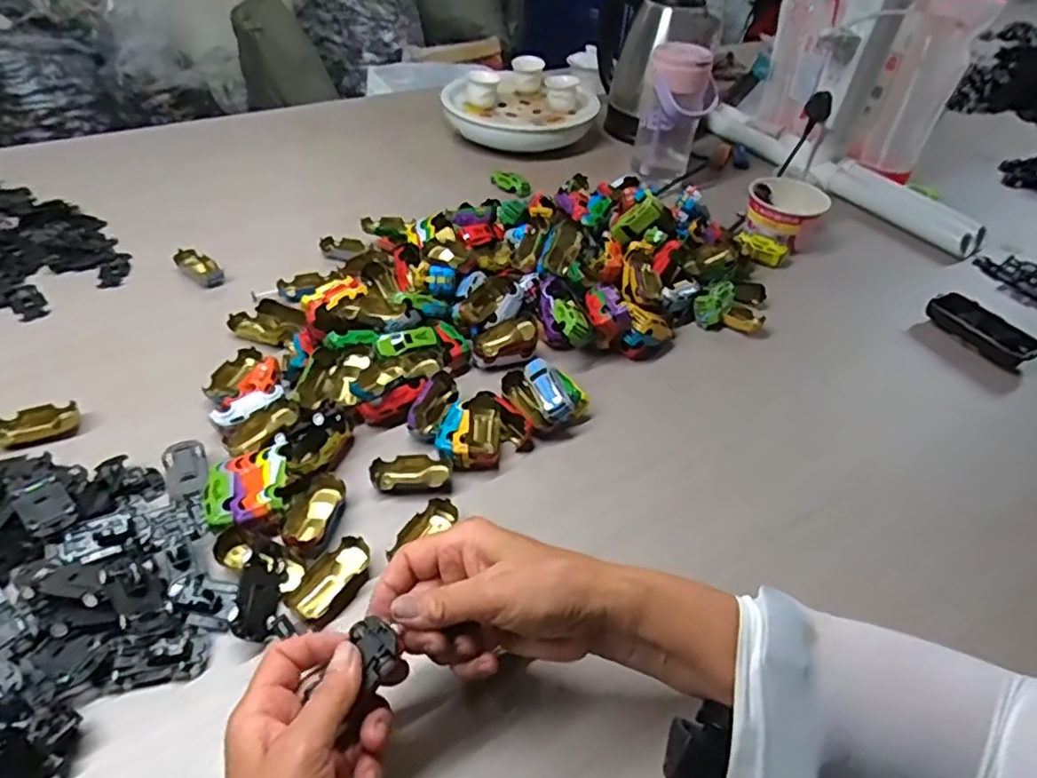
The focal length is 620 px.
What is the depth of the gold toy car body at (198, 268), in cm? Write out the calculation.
Edge pixels: (176, 252), (223, 283)
Physical span ≈ 6.4 cm
Span in the image = sqrt((223 - 176)^2 + (283 - 252)^2) = 56 px
Distance from the camera = focal length * physical span / span in the image = 620 * 6.4 / 56 = 70.9 cm
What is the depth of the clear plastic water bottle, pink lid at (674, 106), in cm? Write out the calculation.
Edge pixels: (681, 42), (658, 188)
Physical span ≈ 20.7 cm
Span in the image = sqrt((681 - 658)^2 + (188 - 42)^2) = 148 px
Distance from the camera = focal length * physical span / span in the image = 620 * 20.7 / 148 = 86.7 cm
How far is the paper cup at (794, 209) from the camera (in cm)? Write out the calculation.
Edge pixels: (747, 205), (831, 205)
Physical span ≈ 10.7 cm
Span in the image = 831 - 747 = 84 px
Distance from the camera = focal length * physical span / span in the image = 620 * 10.7 / 84 = 79.0 cm
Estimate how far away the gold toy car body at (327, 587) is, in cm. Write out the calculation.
Edge pixels: (365, 543), (298, 619)
Physical span ≈ 7.2 cm
Span in the image = sqrt((365 - 298)^2 + (619 - 543)^2) = 101 px
Distance from the camera = focal length * physical span / span in the image = 620 * 7.2 / 101 = 44.2 cm
